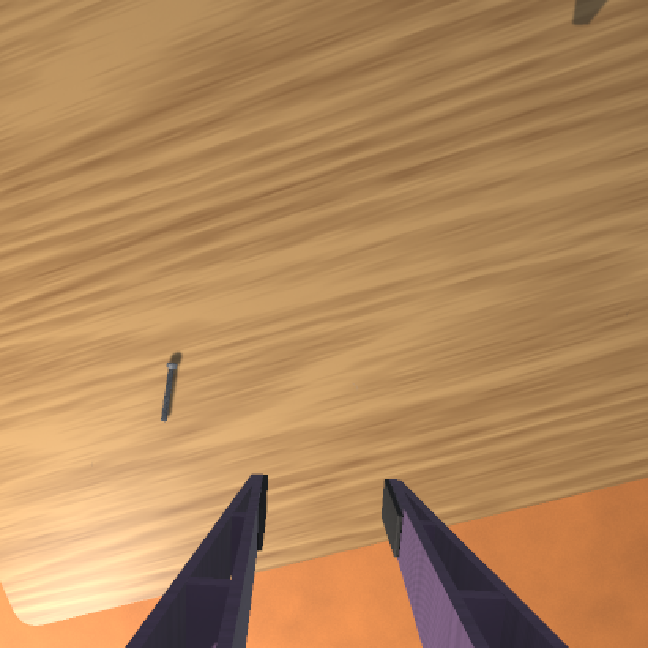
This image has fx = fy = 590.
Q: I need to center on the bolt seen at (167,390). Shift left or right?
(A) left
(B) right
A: (A) left
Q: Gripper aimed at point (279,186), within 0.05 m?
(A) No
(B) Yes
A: (A) No
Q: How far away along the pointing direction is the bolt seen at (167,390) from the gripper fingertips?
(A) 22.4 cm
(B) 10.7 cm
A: (B) 10.7 cm
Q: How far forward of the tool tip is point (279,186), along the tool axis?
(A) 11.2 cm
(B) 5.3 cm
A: (A) 11.2 cm
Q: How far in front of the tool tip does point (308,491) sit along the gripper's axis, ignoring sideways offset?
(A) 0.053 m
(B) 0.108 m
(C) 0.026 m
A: (B) 0.108 m
